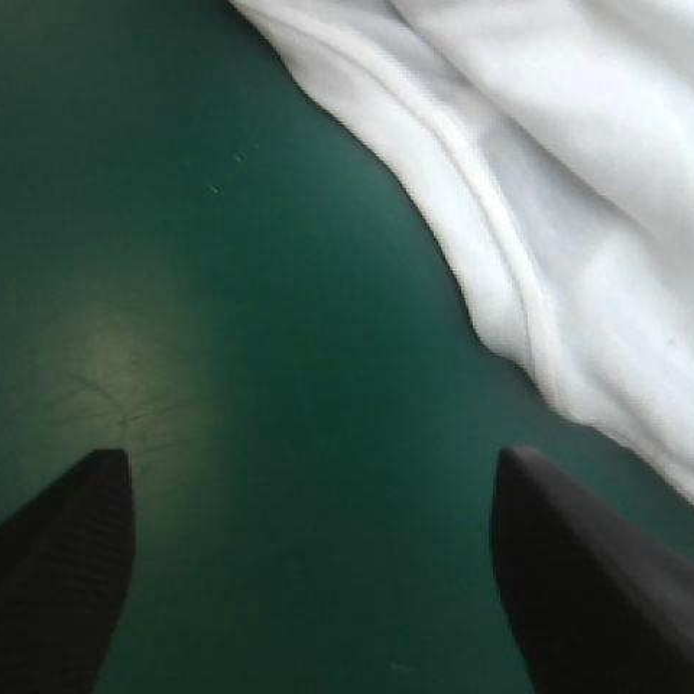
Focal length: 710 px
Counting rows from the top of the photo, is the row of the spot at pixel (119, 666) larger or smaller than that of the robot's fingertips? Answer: larger
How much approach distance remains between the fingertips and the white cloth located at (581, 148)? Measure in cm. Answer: approx. 11.2 centimetres
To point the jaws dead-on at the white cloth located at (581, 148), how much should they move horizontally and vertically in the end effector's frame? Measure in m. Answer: 0.078 metres right, 0.042 metres up
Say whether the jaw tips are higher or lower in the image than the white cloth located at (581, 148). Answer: lower
